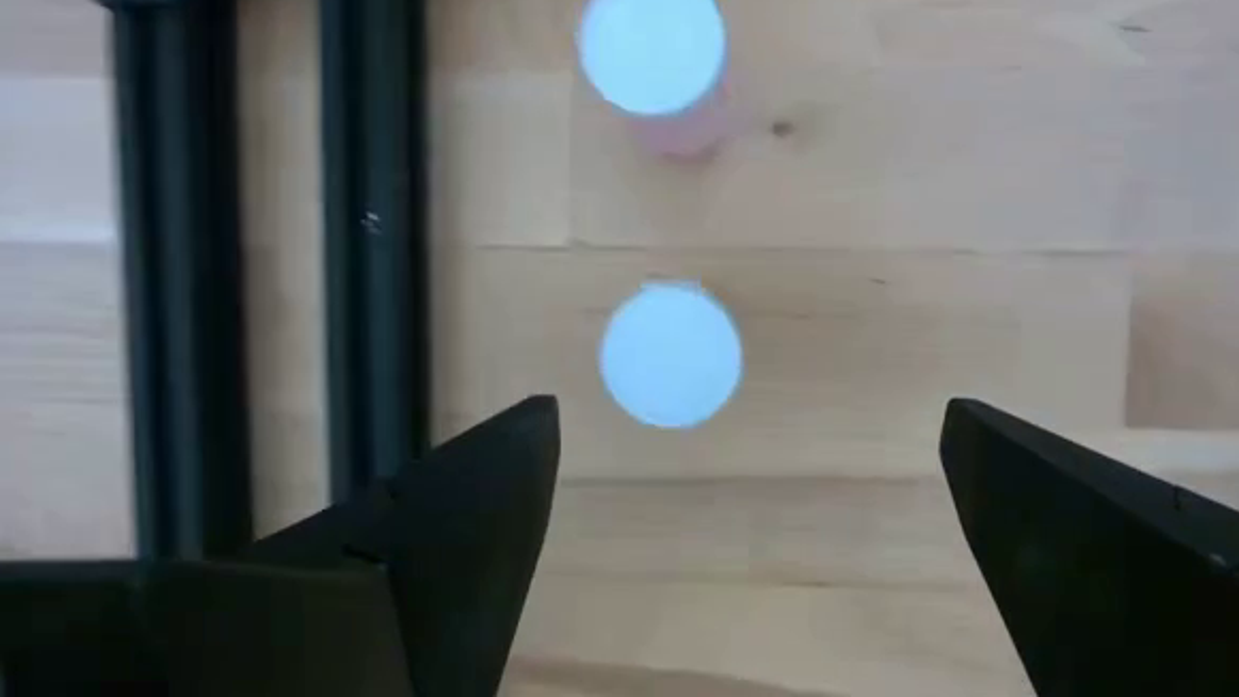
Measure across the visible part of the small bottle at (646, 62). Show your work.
True size ≈ 2.5 cm
Edges: (581, 64), (726, 60)
Size in pixels = √((726 - 581)² + (64 - 60)²) = 145 px
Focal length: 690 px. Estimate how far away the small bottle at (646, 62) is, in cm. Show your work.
Distance = focal length × true size / size in pixels = 690 × 2.5 / 145 = 11.9 cm
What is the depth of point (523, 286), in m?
0.187
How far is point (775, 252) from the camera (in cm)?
18.2
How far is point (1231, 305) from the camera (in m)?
0.175
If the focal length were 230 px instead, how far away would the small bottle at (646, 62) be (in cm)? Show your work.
Distance = focal length × true size / size in pixels = 230 × 2.5 / 145 = 4.0 cm
